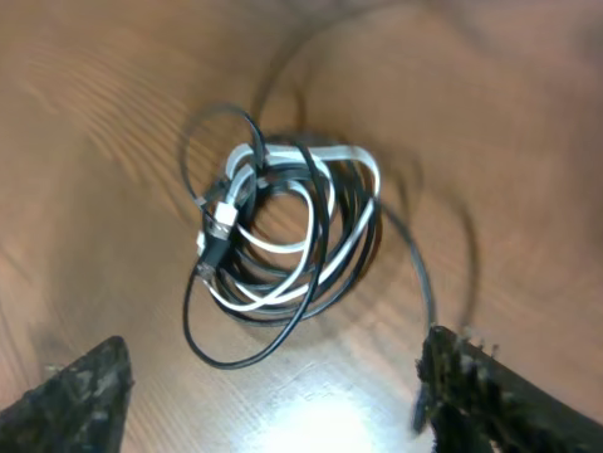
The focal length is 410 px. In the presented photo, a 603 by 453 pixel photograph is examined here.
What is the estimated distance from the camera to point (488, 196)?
10.40 inches

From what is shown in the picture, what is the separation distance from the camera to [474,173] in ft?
0.888

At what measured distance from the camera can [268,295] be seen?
0.295m

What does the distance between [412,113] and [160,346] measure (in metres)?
0.284

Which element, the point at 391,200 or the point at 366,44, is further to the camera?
the point at 366,44

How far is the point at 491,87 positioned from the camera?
27.8 cm

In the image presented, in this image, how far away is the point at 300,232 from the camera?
1.041ft

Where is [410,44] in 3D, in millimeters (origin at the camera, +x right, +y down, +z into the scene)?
(81, -136, 312)

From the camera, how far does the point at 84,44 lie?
1.762ft

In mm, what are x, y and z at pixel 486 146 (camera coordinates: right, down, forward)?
(118, -51, 271)

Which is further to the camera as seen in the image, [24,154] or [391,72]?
[24,154]

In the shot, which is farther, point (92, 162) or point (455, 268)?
point (92, 162)

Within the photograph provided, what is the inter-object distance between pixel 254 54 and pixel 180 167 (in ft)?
0.425

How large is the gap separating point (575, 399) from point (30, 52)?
2.573ft

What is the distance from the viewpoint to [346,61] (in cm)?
33.5

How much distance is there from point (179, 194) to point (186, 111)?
9.0cm

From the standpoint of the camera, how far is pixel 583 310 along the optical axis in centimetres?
23.0

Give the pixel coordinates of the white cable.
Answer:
[346, 251]
